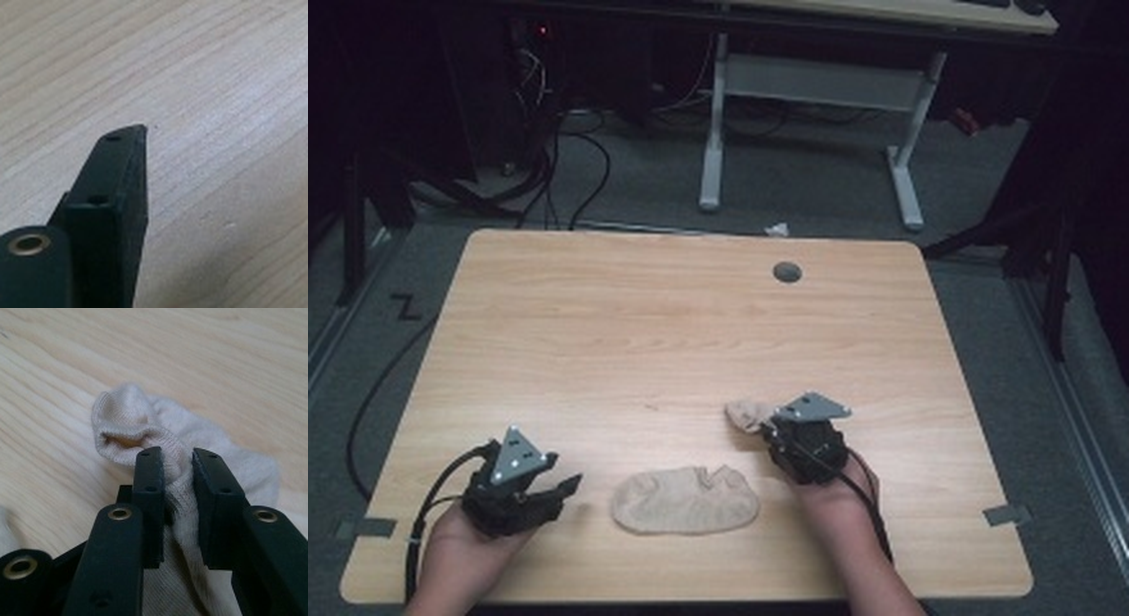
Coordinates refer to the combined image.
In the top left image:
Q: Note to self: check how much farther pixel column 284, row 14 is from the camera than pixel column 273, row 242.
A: 3.7 cm.
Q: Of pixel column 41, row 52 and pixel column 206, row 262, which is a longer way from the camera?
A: Pixel column 41, row 52.
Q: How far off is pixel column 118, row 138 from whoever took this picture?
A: 10.1 cm.
